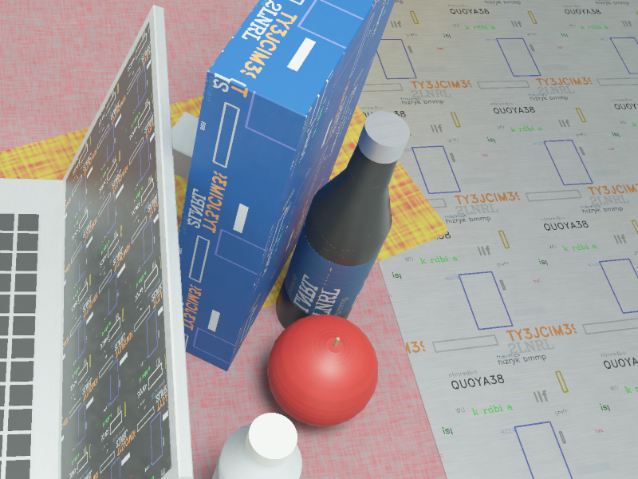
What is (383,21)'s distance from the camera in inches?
26.52

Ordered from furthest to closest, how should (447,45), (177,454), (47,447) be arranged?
(447,45) > (47,447) > (177,454)

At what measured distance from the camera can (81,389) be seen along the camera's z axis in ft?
2.10

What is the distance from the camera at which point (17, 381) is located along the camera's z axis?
2.259 ft

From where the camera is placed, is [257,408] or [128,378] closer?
[128,378]

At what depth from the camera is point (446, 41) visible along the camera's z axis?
2416mm

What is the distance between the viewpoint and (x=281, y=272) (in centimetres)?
80.8

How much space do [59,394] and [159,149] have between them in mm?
215

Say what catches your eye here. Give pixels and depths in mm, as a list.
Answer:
- bottle (261,451): 571 mm

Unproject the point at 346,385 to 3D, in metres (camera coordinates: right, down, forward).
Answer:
(0.020, 0.105, 0.682)

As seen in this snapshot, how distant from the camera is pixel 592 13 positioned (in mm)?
2617

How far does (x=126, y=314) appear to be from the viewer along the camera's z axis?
586mm

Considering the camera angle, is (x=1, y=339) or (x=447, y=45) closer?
(x=1, y=339)

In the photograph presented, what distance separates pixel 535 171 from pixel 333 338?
1624 mm

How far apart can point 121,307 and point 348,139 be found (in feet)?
1.24

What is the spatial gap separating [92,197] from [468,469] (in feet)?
4.00

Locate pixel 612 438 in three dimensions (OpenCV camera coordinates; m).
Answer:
(0.571, 0.388, 1.853)

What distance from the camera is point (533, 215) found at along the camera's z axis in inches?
84.33
